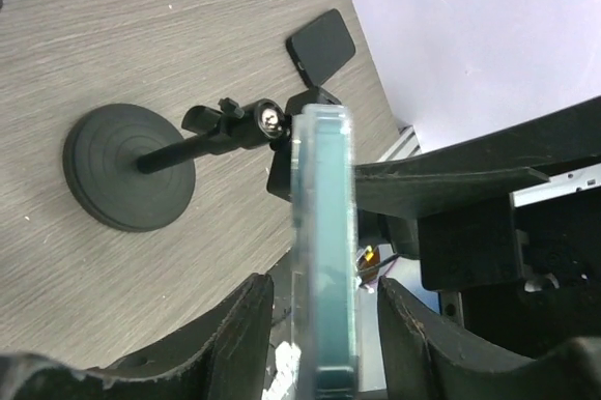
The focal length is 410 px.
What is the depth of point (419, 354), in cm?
7.5
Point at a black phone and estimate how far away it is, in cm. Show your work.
Location: (321, 47)
Endpoints: (306, 24), (337, 70)
Apparent size = √((337 - 306)² + (70 - 24)²) = 55 px
Real size ≈ 7.7 cm
Depth = focal length × real size / apparent size = 410 × 7.7 / 55 = 57.4 cm
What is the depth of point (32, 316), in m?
0.29
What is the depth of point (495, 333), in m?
0.17
